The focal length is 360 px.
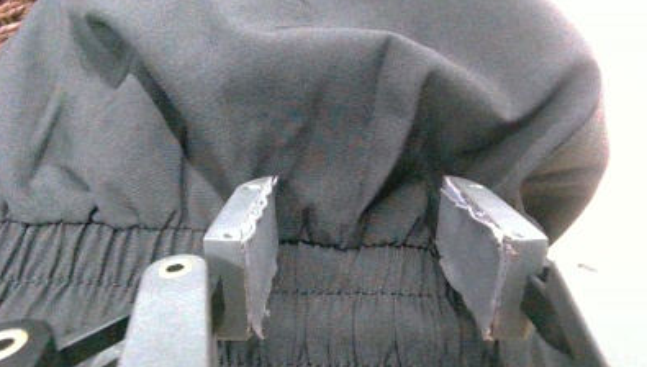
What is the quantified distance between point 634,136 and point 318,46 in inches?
6.89

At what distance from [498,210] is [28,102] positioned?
143mm

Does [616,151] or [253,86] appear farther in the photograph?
[616,151]

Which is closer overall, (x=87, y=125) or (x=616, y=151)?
(x=87, y=125)

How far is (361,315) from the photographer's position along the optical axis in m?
0.096

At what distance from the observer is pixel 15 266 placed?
0.343ft

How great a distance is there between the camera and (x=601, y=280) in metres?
0.061

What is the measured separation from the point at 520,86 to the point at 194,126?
0.085 m

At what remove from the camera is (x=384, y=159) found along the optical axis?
3.65 inches

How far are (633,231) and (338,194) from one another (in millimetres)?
132

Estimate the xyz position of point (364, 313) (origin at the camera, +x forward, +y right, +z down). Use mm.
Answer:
(96, 11, 35)

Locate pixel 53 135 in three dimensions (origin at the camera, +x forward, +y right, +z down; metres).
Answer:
(0.115, -0.087, -0.016)

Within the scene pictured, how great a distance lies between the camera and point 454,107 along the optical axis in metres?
0.086

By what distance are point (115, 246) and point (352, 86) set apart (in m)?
0.081

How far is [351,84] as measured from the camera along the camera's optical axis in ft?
0.283

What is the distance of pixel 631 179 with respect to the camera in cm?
15.6

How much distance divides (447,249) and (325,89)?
1.98 inches

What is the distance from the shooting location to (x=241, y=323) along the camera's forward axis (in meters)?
0.074

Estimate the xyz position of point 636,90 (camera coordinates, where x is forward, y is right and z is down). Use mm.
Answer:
(186, 167, -49)

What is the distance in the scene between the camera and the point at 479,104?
3.33 inches
